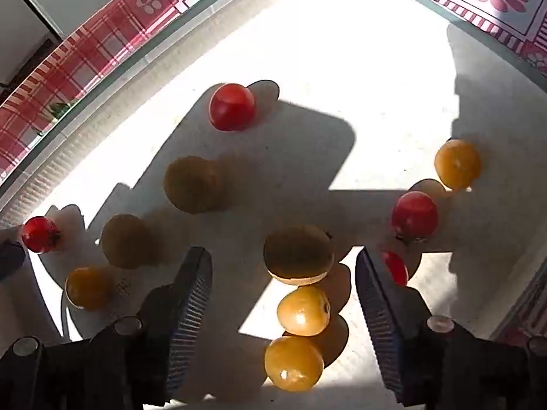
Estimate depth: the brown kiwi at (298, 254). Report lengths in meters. That's 0.129 m.
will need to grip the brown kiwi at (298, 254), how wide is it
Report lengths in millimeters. Around 27 mm, I'd say.
